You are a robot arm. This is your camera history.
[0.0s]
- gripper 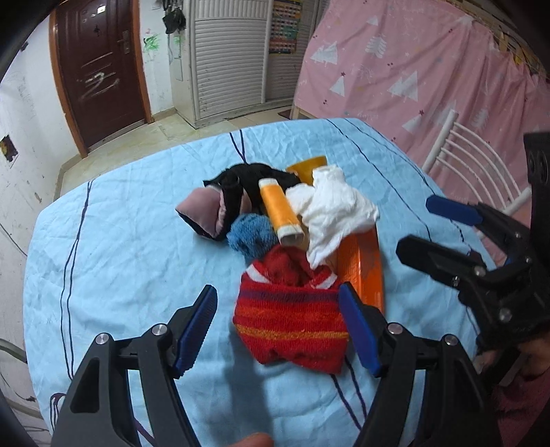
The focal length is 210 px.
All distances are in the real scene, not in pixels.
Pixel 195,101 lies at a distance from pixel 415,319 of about 76.2 in.
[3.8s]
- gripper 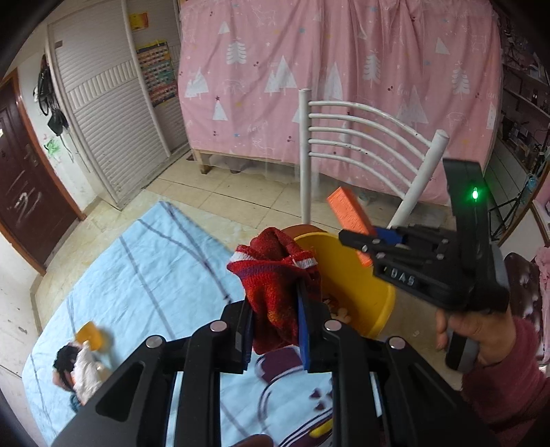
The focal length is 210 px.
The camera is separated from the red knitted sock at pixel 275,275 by 4.0 in.
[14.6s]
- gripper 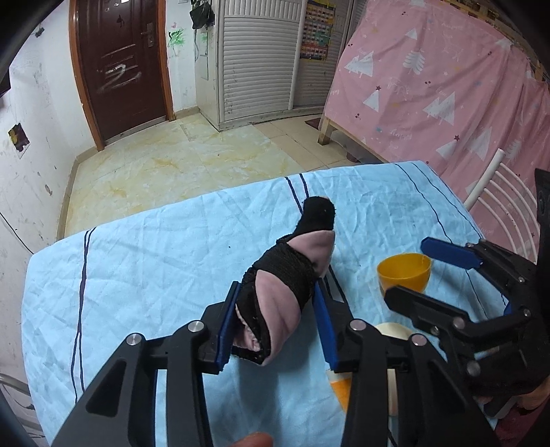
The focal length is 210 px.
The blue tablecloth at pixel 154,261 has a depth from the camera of 5.5 in.
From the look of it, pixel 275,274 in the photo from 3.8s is 4.1 in from the camera.
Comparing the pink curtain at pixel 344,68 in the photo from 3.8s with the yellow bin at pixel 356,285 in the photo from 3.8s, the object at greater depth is the pink curtain.
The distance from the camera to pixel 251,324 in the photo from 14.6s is 3.6 in.
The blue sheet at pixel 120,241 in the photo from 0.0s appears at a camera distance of 6.1 in.
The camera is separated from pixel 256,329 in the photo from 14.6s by 3.6 in.
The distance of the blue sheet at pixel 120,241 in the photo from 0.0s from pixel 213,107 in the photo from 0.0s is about 75.0 in.
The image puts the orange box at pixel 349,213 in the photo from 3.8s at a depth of 8.5 in.
